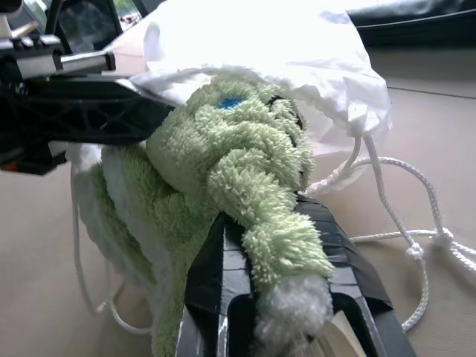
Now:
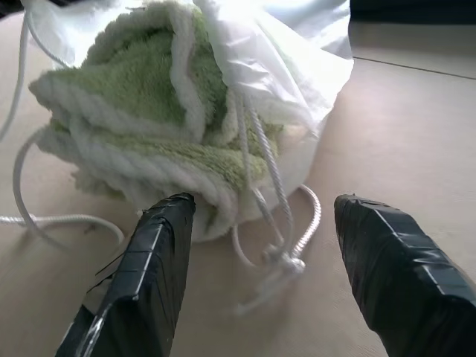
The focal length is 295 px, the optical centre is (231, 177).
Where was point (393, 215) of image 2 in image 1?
on the gripper
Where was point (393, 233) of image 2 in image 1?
on the gripper
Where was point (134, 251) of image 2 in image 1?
on the gripper
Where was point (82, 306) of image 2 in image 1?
on the gripper
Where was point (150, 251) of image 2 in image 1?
on the gripper
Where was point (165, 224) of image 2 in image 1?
on the gripper
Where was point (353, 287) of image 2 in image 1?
on the gripper
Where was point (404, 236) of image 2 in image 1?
on the gripper
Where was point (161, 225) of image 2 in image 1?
on the gripper
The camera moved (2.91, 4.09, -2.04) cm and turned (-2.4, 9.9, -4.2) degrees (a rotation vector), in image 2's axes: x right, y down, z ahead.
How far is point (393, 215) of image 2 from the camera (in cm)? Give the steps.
Match in image 1: it moves with the camera, so can't triangulate
Depth by eye: about 7.4 cm
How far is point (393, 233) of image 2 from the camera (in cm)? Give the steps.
Match in image 1: it moves with the camera, so can't triangulate
Depth by eye: about 6.7 cm
